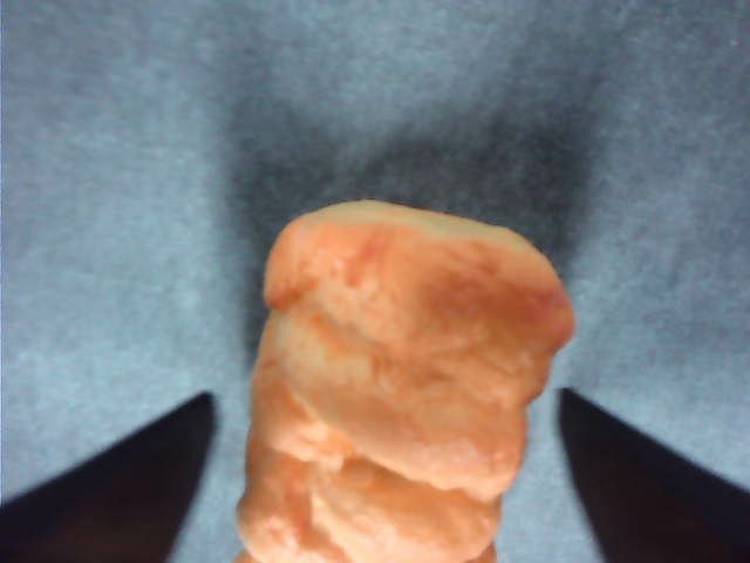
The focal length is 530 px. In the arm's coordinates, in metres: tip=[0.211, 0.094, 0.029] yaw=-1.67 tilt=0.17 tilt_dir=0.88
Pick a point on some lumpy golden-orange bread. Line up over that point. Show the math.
Lumpy golden-orange bread: at (417, 325)
Where the gripper would land: (388, 406)
Offset right in the image ≈ 0.009 m
Offset up in the image ≈ 0.032 m
Image right, in the arm's axes = (cos(yaw), sin(yaw)) = (cos(-1.67), sin(-1.67)) = (-0.099, -0.995)
Image up, in the arm's axes = (-sin(yaw), cos(yaw)) = (0.995, -0.099)
Move = offset right × image right + offset up × image up = 0.009 × (-0.099, -0.995) + 0.032 × (0.995, -0.099) = (0.031, -0.012) m
New position = tip + move = (0.211, 0.094) + (0.031, -0.012) = (0.242, 0.082) m
Length of the move = √(0.031² + (-0.012)²) = 0.033 m
Lined up already (within 0.02 m)? 0.033 ≥ 0.02, so no
